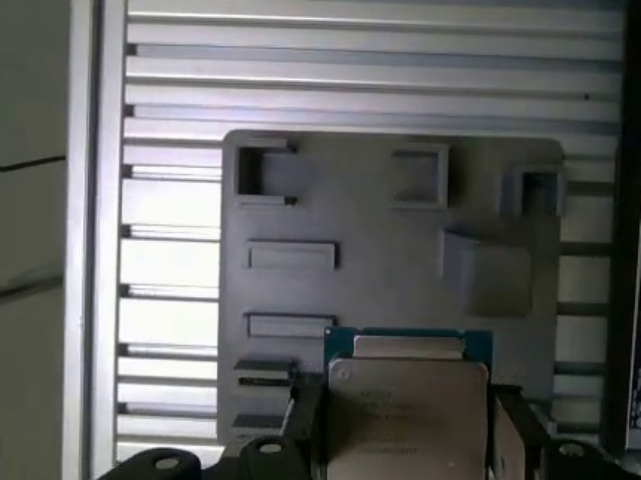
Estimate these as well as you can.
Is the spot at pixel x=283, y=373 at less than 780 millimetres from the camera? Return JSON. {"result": true}
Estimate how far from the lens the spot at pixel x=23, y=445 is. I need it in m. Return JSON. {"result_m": 1.308}
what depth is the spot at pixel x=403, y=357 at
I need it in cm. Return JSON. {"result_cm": 15.8}
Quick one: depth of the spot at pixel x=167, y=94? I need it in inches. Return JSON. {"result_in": 15.4}
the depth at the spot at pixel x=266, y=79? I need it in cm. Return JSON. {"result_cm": 38.4}
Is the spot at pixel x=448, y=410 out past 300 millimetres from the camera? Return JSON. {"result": false}
